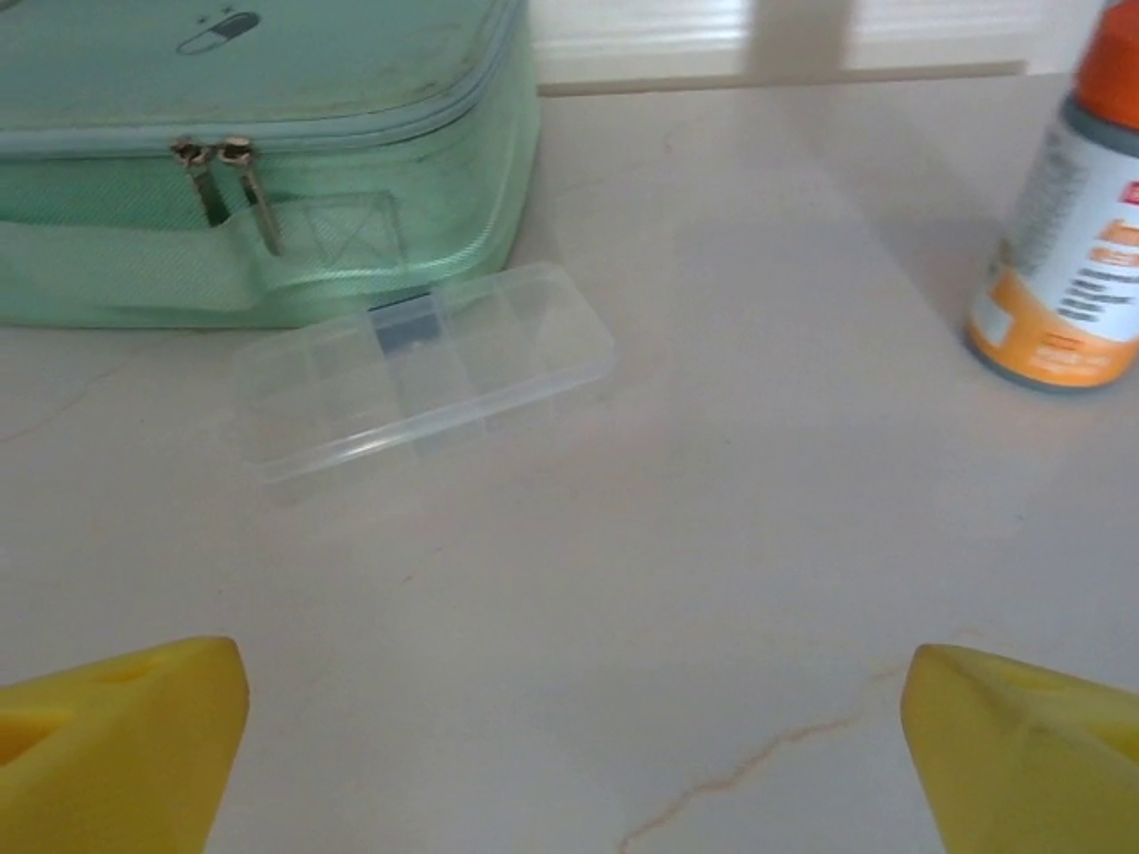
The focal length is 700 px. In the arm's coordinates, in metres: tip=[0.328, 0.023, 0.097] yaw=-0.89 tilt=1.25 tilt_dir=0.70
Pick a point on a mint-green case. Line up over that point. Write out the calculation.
Mint-green case: at (282, 161)
Spot straight below the gripper: (595, 847)
Offset right in the image ≈ -0.099 m
Offset up in the image ≈ 0.182 m
Image right, in the arm's axes = (cos(yaw), sin(yaw)) = (cos(-0.89), sin(-0.89)) = (0.629, -0.777)
Image up, in the arm's axes = (-sin(yaw), cos(yaw)) = (0.777, 0.629)
Move = offset right × image right + offset up × image up = -0.099 × (0.629, -0.777) + 0.182 × (0.777, 0.629) = (0.079, 0.191) m
Target = tip + move = (0.328, 0.023) + (0.079, 0.191) = (0.407, 0.214) m
Distance to move = √(0.079² + 0.191²) = 0.207 m
Lined up before the move (within 0.02 m)? 0.207 ≥ 0.02, so no
